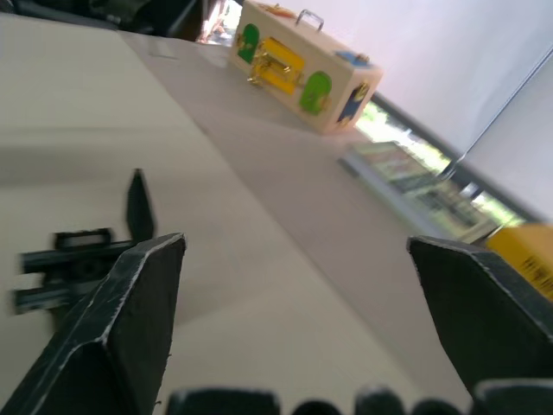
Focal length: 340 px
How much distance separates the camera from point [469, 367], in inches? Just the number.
2.9

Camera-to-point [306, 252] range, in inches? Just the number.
15.5

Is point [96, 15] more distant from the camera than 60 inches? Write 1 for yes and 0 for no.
0

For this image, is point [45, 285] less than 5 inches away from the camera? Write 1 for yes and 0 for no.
0

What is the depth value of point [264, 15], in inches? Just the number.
26.6

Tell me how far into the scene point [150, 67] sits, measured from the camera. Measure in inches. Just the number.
23.6

